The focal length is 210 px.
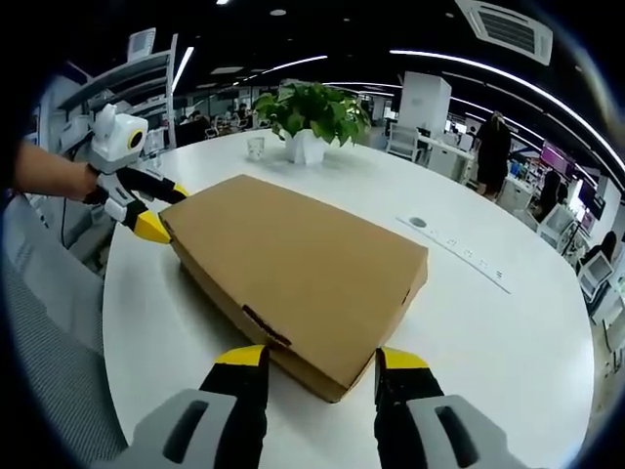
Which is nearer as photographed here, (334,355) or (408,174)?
(334,355)

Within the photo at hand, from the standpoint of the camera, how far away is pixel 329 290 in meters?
0.131

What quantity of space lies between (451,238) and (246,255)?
0.408 metres

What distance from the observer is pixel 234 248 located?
156mm

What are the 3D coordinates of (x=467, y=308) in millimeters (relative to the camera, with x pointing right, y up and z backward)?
(215, -84, -239)

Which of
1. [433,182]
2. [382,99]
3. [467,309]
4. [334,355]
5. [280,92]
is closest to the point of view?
[334,355]

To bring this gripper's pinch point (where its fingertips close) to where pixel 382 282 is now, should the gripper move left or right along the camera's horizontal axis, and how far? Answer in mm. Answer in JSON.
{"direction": "right", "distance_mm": 32}

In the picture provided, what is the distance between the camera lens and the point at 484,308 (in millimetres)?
237

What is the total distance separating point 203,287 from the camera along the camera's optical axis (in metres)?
0.163

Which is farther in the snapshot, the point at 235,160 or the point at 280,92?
the point at 235,160

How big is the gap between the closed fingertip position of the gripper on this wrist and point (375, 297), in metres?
0.035

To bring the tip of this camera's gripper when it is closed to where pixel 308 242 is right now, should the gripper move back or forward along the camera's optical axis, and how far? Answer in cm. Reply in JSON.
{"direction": "forward", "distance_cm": 3.9}

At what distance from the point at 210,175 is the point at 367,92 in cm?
656.7

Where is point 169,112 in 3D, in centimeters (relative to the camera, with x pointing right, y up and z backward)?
(-141.4, 129.4, -120.1)

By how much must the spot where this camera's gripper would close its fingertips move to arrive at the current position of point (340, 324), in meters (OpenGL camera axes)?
(0.000, 0.013, 0.016)

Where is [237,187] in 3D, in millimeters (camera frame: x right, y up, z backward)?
(-109, 84, -246)

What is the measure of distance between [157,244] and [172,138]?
6.152ft

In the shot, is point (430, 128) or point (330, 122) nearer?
point (330, 122)

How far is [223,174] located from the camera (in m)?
0.579

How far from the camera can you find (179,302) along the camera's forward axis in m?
0.217

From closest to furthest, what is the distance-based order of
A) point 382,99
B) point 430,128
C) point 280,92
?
point 280,92 < point 430,128 < point 382,99

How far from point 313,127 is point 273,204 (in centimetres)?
43.1

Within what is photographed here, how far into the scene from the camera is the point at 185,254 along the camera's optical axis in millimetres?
163

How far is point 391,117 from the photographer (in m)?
4.718

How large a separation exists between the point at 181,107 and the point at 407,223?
7175 mm

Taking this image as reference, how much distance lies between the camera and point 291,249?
0.159m

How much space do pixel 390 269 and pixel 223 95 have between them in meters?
7.278
